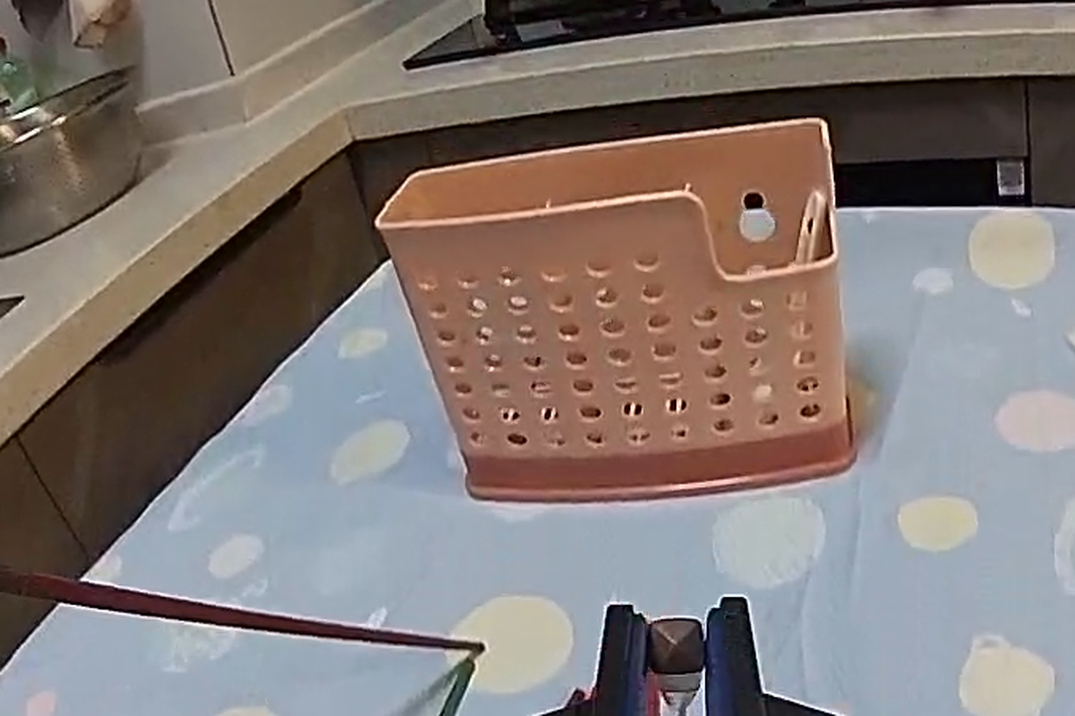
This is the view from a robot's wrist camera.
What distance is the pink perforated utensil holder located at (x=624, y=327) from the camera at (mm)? 399mm
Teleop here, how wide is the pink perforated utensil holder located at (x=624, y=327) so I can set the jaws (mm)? 177mm
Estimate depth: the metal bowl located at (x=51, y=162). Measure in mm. 796mm
